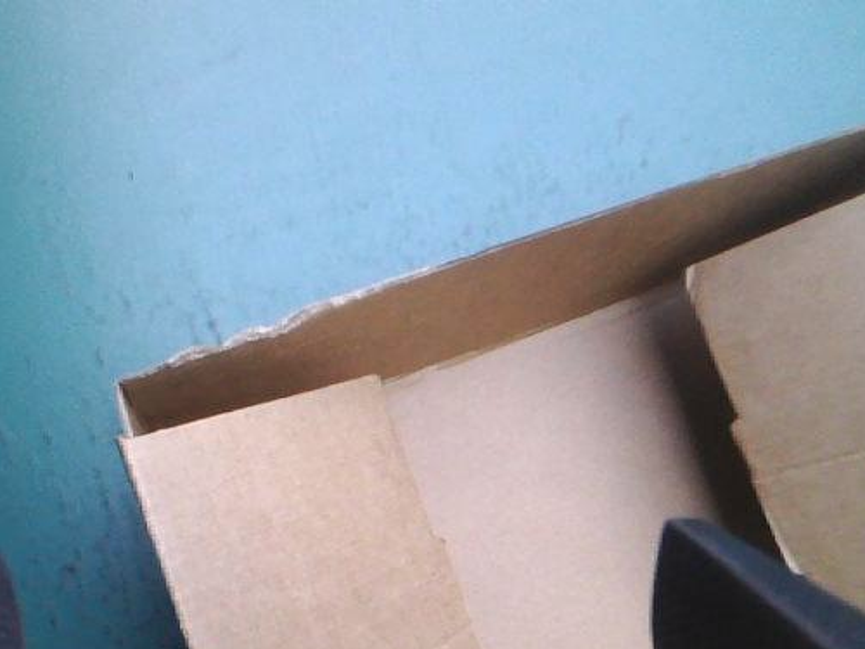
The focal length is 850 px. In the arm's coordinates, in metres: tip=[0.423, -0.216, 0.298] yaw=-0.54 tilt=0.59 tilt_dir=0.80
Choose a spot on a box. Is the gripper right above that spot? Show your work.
Box: at (296, 570)
Spot straight below the gripper: (268, 578)
Error right in the picture ≈ 0.008 m
Error up in the picture ≈ 0.002 m
Picture right, in the arm's axes = (cos(yaw), sin(yaw)) = (cos(-0.54), sin(-0.54)) = (0.858, -0.514)
Picture up, in the arm's axes = (-sin(yaw), cos(yaw)) = (0.514, 0.858)
Move = error right * picture right + error up * picture up = 0.008 * (0.858, -0.514) + 0.002 * (0.514, 0.858) = (0.008, -0.002) m
New position = tip + move = (0.423, -0.216) + (0.008, -0.002) = (0.431, -0.218) m
Distance to move = sqrt(0.008^2 + (-0.002)^2) = 0.008 m
Lined up (within 0.02 m)? 0.008 < 0.02, so yes
